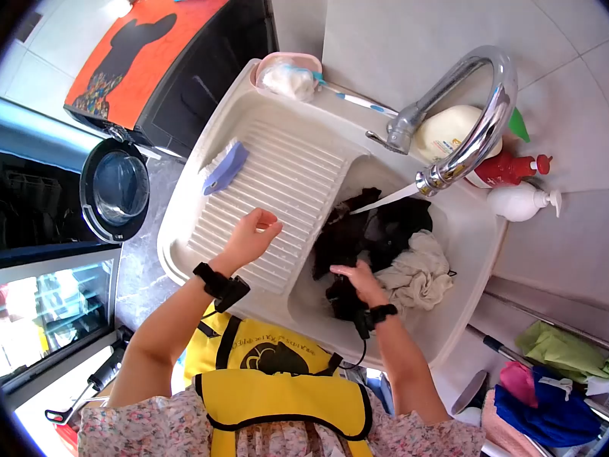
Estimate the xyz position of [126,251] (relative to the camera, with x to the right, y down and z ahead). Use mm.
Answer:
(-1202, 154, 1231)

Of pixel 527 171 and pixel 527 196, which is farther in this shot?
pixel 527 196

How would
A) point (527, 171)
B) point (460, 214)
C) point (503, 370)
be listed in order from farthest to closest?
point (460, 214) > point (503, 370) > point (527, 171)

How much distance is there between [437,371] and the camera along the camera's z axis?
50.6 centimetres

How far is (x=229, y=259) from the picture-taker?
1.138 ft

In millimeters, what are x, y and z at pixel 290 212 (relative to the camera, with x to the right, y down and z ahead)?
(-31, -36, 523)

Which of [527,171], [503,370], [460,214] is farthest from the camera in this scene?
[460,214]

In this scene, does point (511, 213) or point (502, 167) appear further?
point (511, 213)

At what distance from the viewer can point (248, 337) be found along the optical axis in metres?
0.371

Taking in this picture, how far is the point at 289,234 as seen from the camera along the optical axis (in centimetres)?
51.7

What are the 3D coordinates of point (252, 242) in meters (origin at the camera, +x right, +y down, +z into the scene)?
(-0.083, 0.023, 0.365)

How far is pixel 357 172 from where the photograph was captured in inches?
25.54

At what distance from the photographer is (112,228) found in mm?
727

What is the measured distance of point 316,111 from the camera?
20.33 inches

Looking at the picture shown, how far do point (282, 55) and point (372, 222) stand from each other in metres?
0.493

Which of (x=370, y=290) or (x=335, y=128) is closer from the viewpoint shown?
(x=370, y=290)

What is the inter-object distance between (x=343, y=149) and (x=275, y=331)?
42.9 cm

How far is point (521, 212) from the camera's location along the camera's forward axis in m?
0.341

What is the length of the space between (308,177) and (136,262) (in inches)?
53.08

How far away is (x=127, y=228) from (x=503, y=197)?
130.1 cm

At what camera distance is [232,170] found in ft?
1.614

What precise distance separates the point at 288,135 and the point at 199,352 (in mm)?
515

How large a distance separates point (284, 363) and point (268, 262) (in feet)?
0.752
